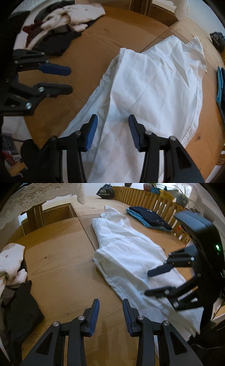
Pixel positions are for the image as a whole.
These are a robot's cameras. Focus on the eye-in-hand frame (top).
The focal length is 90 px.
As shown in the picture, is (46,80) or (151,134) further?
(46,80)

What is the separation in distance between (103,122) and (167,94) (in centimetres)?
11.7

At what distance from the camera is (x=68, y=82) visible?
0.176 meters

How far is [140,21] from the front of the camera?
24.8cm

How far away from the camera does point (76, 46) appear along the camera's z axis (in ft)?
0.696

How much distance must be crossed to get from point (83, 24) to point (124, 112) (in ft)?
1.048

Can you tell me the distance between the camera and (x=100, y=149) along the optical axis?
0.354ft

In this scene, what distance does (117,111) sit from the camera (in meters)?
0.125

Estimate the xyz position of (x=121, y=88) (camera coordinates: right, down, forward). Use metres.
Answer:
(0.015, -0.007, 0.128)

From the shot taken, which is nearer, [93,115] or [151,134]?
[151,134]

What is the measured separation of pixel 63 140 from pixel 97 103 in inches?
3.21

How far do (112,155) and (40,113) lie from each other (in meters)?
0.190

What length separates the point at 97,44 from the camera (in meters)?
0.207

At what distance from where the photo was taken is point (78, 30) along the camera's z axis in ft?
0.719

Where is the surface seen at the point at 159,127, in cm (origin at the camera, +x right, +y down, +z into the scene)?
(7.5, 5.4, 11.3)

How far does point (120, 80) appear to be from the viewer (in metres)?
0.132

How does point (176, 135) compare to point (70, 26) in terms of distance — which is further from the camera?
point (70, 26)
